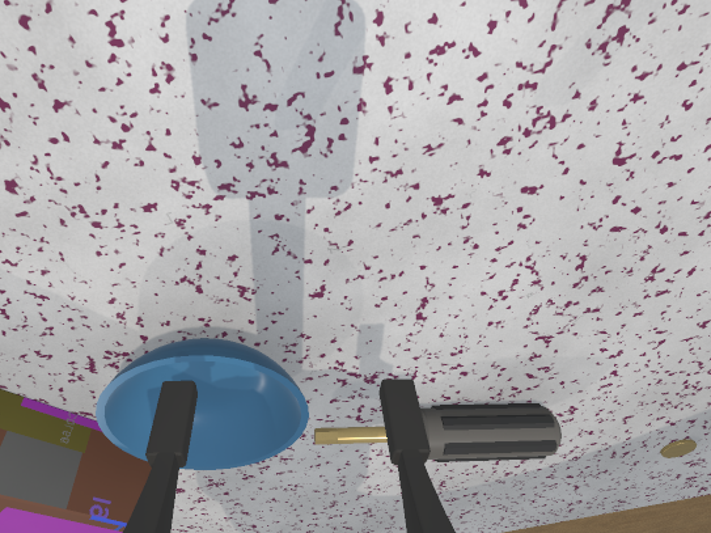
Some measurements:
Question: The coin near column 678, row 448: nearer than 100mm to the end effector's fingertips?
Answer: no

Question: How far are the fingers' ends from the bowl near column 225, row 404?
Answer: 79mm.

Question: Please report the distance between the fingertips and the box near column 0, row 481.
Answer: 122mm.

Question: For alignment with the spot at column 190, row 282, would you move the gripper left or right?
Answer: The answer is left.

